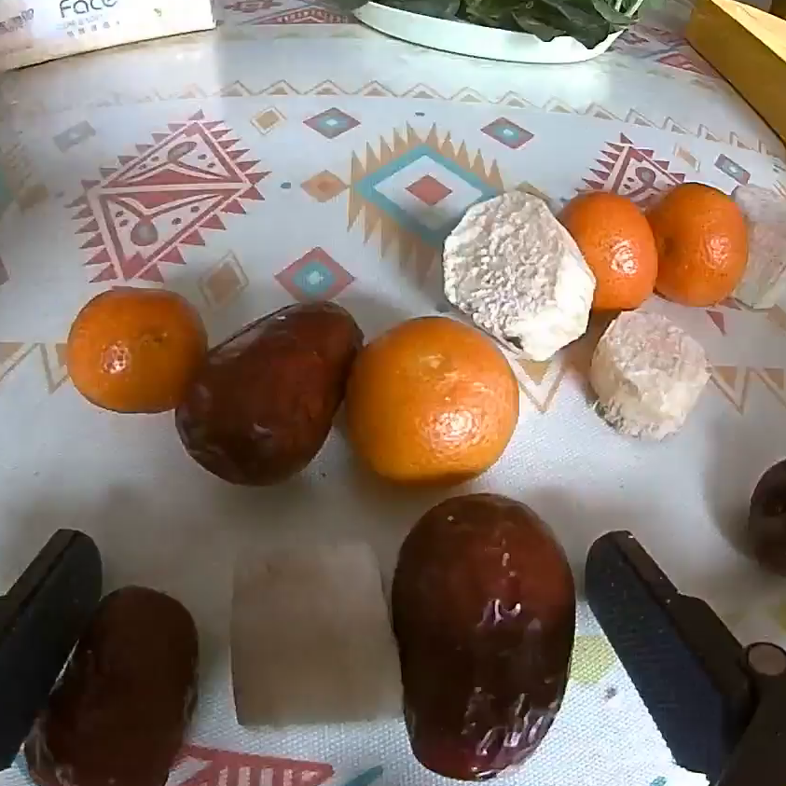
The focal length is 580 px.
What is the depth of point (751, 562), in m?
0.108
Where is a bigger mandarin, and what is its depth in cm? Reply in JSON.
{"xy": [432, 393], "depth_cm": 10.4}
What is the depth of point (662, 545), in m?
0.113
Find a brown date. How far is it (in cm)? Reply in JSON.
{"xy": [484, 584], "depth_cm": 8.3}
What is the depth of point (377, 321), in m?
0.151
